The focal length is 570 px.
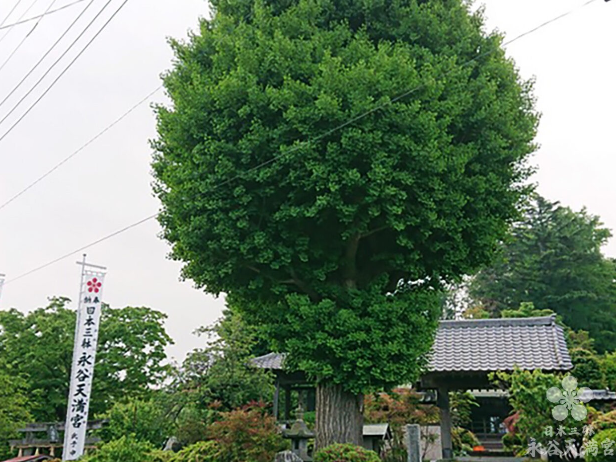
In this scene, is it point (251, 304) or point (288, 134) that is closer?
point (288, 134)

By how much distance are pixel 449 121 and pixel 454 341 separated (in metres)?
7.67

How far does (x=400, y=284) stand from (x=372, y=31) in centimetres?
420

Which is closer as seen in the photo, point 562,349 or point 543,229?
point 562,349

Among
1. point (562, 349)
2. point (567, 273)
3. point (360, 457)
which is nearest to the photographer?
point (360, 457)

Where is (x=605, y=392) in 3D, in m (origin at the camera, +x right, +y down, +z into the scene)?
(6.77, 3.67, 12.93)

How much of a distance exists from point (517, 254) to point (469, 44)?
25021mm

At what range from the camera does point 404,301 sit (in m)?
8.90

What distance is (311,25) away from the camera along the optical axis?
8782 mm

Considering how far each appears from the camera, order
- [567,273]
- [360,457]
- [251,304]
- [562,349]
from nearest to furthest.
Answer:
[360,457]
[251,304]
[562,349]
[567,273]

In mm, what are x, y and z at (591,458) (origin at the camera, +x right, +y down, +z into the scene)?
(4055, 3259, 8142)

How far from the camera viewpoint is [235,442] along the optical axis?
352 inches

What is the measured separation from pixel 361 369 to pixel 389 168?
114 inches

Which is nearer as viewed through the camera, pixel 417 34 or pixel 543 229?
pixel 417 34

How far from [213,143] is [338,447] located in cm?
460

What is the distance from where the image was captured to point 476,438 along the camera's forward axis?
56.3 ft

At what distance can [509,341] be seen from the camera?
13.8m

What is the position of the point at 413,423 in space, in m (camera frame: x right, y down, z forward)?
(2.35, 4.28, 12.64)

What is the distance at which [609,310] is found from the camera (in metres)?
29.3

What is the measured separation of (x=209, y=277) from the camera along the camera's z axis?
8733mm

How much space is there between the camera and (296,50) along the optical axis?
823 cm

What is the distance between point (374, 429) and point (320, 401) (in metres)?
3.02

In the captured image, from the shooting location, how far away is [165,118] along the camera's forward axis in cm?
890
